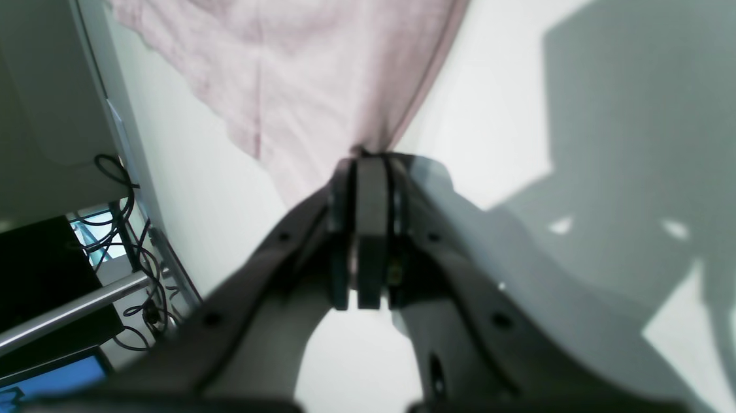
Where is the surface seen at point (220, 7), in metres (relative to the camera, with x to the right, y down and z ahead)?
(-0.062, -0.084, 0.149)

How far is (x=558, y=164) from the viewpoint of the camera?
7.6 cm

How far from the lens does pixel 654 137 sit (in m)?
0.063

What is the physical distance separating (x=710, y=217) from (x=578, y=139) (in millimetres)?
26

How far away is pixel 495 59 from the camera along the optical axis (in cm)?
7.8

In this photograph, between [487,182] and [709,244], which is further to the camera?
[487,182]

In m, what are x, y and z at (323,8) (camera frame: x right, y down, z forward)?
(-0.014, -0.062, 0.110)

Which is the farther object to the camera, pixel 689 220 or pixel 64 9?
pixel 64 9

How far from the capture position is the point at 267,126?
0.159 meters

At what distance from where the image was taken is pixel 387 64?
9.5cm

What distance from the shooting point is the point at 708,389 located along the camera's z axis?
7.2 cm

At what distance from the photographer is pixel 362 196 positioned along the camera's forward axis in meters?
0.092

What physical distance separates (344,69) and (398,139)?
0.097 feet

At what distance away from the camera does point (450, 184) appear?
98mm

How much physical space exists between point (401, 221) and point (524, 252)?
0.106 ft

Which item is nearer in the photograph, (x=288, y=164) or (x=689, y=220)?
(x=689, y=220)

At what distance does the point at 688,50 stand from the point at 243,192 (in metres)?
0.214

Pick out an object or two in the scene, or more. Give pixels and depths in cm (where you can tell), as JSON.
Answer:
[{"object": "T-shirt", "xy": [308, 67], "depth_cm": 12.7}, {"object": "screen", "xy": [21, 375]}]
